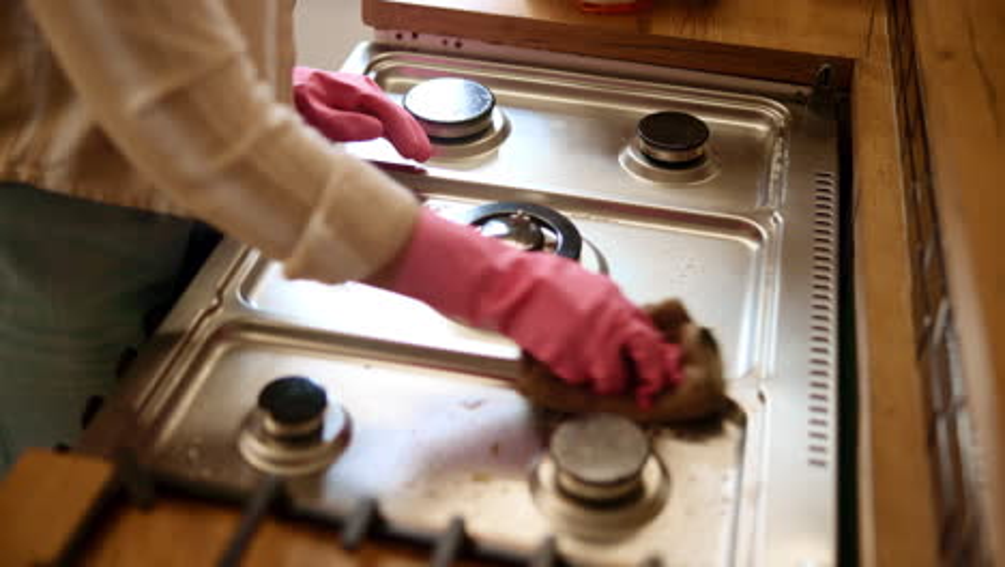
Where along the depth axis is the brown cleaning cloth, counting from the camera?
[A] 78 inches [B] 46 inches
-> B
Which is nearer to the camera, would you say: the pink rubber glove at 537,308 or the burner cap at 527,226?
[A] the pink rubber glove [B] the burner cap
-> A
